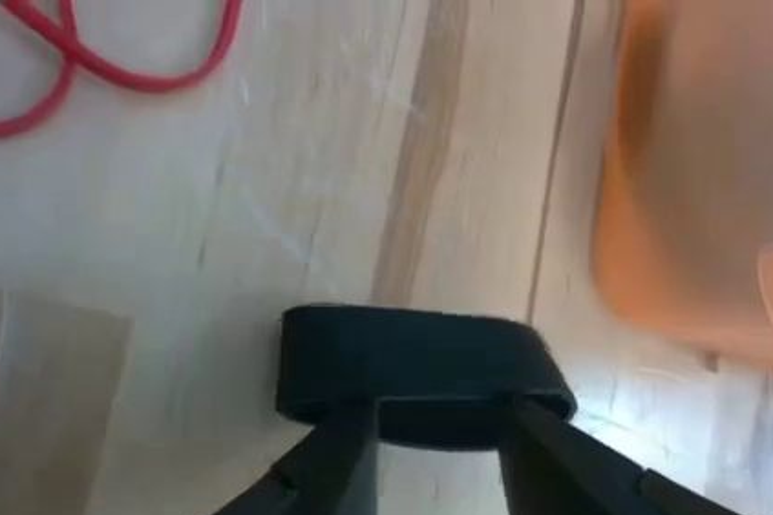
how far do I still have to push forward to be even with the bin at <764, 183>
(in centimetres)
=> Roughly 2.8 centimetres.
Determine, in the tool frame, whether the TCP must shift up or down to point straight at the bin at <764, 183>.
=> Shift up.
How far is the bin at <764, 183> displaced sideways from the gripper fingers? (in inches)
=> I'd say 2.6 inches to the right.
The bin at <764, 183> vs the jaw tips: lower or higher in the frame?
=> In the frame, the bin at <764, 183> appears higher than the jaw tips.
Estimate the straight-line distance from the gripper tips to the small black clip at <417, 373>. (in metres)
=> Estimated at 0.013 metres.
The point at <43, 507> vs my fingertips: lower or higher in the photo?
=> In the photo, the point at <43, 507> appears lower than the fingertips.
